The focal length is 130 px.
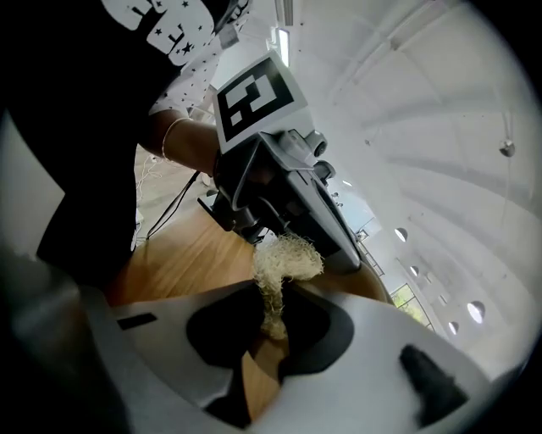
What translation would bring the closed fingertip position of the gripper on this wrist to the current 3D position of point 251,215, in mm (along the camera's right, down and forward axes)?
(-16, -54, 25)

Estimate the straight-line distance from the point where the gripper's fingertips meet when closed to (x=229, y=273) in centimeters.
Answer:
26.8

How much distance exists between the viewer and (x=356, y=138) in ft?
11.070

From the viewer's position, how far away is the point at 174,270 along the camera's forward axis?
233 mm

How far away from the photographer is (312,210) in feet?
0.335

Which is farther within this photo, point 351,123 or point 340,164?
point 340,164

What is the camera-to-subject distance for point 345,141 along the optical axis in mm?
3644

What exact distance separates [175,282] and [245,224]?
244 millimetres

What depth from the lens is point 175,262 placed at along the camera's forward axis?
24.9 cm

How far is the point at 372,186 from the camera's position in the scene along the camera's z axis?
408.4 centimetres

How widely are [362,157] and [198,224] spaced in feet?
16.683

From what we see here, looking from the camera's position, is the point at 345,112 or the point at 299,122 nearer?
the point at 299,122

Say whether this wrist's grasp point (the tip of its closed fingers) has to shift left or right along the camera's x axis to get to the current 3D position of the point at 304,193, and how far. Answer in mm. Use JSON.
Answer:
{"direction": "right", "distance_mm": 32}

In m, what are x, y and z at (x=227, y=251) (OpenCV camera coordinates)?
(-0.146, 0.109, 0.377)

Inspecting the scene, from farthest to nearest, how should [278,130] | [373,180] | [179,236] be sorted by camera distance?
[373,180]
[179,236]
[278,130]

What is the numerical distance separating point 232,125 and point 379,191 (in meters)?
5.697

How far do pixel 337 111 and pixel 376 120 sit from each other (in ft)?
4.247

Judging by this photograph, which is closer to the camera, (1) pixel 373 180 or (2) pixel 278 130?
(2) pixel 278 130

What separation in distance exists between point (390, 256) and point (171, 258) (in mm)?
8210

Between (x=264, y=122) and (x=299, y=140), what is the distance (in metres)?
0.037

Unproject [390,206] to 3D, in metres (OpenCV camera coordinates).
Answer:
(4.660, -0.398, 4.039)

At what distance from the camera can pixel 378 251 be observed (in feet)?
17.565

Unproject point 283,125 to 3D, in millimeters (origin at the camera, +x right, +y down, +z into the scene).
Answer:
(8, -77, 94)

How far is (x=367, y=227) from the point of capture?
5.393 m

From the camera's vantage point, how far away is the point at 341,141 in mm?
3724

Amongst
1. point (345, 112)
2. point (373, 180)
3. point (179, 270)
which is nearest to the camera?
point (179, 270)

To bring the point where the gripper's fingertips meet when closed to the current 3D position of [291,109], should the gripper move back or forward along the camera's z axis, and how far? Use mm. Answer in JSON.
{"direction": "back", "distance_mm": 26}
